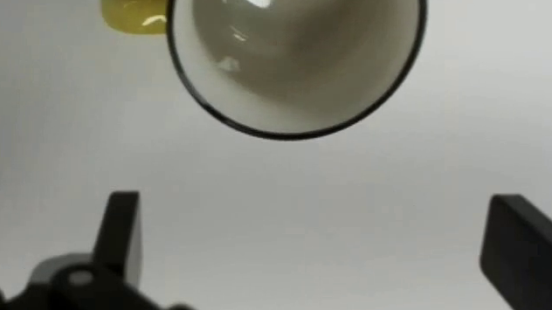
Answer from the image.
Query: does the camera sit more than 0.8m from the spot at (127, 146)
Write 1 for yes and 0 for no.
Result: 0
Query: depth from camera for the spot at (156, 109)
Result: 0.349m
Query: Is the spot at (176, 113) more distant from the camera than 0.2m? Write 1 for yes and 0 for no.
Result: 1
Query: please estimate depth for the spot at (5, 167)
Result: 0.361m
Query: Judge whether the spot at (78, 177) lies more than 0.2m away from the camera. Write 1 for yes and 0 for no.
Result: 1
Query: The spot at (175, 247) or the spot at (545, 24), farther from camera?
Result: the spot at (175, 247)
